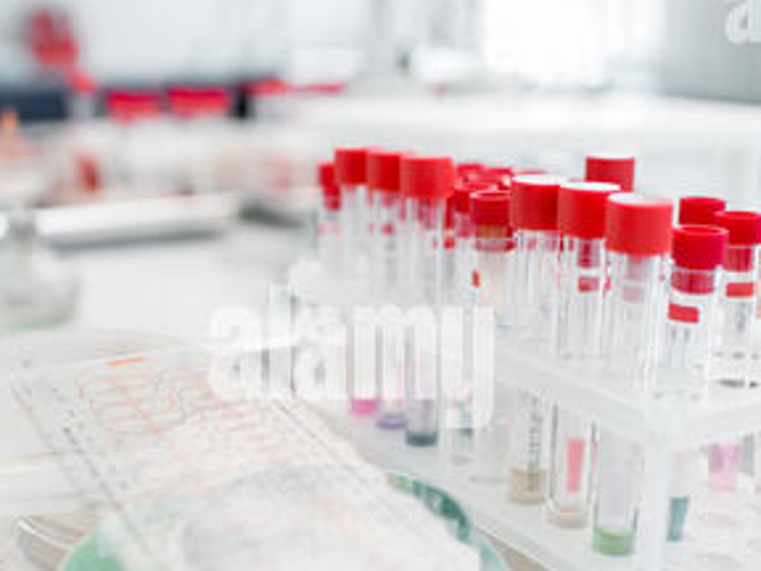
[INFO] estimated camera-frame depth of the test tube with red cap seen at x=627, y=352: 16.6 inches
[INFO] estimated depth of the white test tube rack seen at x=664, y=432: 15.7 inches
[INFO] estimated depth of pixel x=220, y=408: 18.1 inches
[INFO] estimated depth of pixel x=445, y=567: 15.3 inches
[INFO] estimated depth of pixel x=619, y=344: 16.7 inches
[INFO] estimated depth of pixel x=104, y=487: 16.4 inches
